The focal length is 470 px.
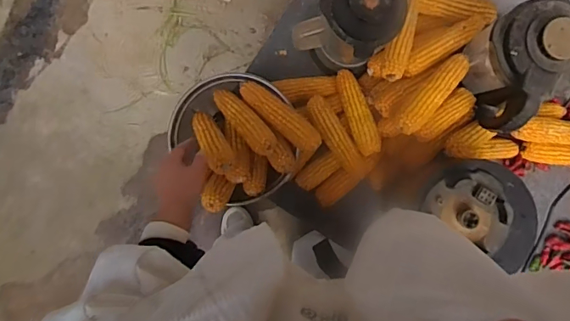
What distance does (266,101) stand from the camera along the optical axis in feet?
2.68

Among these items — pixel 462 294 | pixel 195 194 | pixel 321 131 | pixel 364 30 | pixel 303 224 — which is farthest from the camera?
pixel 303 224

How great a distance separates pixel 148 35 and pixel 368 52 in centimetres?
91.7

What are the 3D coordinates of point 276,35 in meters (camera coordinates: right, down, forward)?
(-0.017, -0.249, 0.936)

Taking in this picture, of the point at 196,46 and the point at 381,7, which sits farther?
the point at 196,46

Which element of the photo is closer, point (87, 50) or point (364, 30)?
point (364, 30)

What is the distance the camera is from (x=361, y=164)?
0.88 m

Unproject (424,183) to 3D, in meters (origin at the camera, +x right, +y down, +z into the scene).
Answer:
(0.250, 0.040, 0.836)

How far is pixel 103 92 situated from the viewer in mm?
1418

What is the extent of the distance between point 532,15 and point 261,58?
48.5cm

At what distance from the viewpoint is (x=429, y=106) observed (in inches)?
30.94

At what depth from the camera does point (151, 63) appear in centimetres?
142.9

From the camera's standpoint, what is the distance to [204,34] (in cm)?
143.2

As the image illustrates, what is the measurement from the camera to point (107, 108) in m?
1.42

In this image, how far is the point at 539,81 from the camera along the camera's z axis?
66.4cm

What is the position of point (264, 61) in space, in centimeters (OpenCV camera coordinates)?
(-4.1, -19.7, 94.1)

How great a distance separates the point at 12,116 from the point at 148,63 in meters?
0.42

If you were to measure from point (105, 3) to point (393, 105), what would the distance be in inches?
40.10

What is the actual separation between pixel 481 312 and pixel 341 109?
67.0cm

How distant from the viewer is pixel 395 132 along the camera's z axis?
0.82 meters

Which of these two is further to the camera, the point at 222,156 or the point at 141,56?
the point at 141,56

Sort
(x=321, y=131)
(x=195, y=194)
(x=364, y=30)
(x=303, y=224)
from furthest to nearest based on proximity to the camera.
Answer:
(x=303, y=224) → (x=321, y=131) → (x=364, y=30) → (x=195, y=194)

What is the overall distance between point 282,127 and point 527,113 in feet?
1.25
